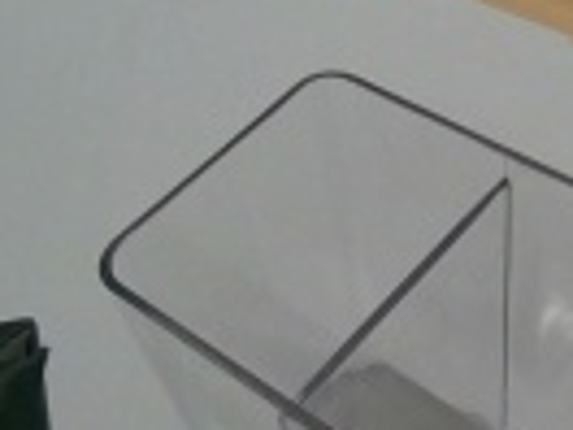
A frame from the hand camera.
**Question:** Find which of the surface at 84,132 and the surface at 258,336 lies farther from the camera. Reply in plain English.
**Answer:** Looking at the surface at 84,132 and the surface at 258,336, the one further back is the surface at 84,132.

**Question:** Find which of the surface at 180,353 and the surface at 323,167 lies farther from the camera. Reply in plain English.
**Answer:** Looking at the surface at 180,353 and the surface at 323,167, the one further back is the surface at 323,167.

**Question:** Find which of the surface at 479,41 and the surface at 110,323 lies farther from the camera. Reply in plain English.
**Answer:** Looking at the surface at 479,41 and the surface at 110,323, the one further back is the surface at 479,41.

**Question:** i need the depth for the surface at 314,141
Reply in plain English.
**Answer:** Along the camera's viewing axis, the surface at 314,141 is 188 mm out.

